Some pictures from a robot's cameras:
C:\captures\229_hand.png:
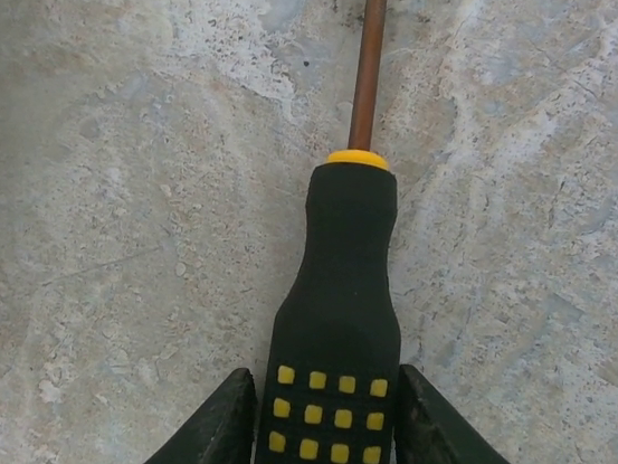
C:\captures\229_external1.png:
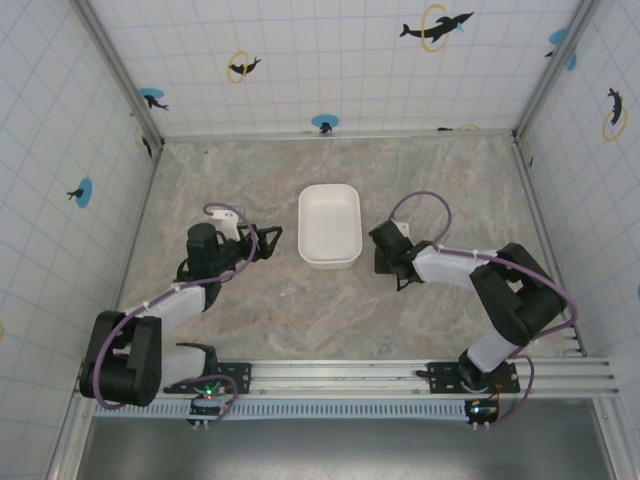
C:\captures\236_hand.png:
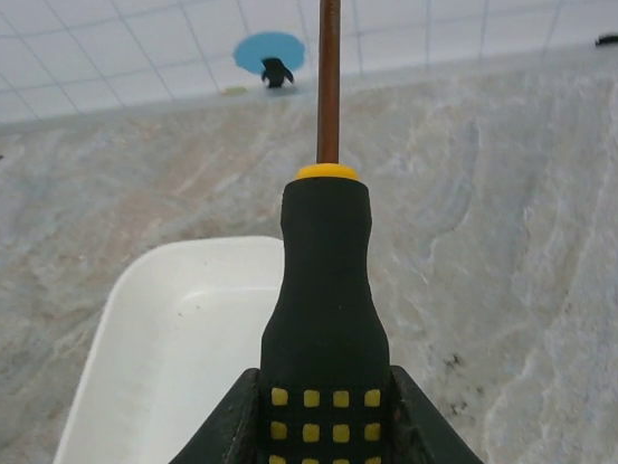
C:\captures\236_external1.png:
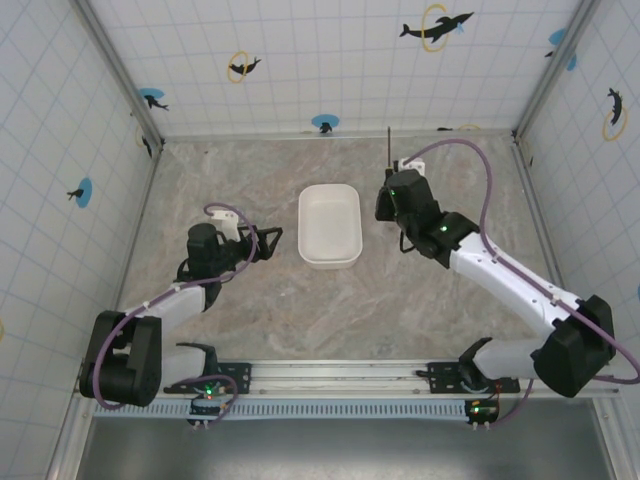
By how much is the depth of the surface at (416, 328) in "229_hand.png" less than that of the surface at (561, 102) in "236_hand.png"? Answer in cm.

32.4 cm

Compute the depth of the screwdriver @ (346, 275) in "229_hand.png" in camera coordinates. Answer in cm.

8.2 cm

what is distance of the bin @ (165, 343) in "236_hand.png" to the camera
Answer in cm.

37.5 cm

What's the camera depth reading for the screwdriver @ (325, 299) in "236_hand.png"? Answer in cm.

8.0 cm

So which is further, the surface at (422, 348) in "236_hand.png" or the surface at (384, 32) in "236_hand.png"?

The surface at (384, 32) in "236_hand.png"

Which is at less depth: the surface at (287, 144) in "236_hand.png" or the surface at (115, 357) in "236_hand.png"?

The surface at (115, 357) in "236_hand.png"

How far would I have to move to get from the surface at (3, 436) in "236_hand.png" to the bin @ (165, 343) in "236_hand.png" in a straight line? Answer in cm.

15.8 cm

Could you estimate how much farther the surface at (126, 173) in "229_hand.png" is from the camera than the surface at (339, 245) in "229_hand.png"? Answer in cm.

2.2 cm

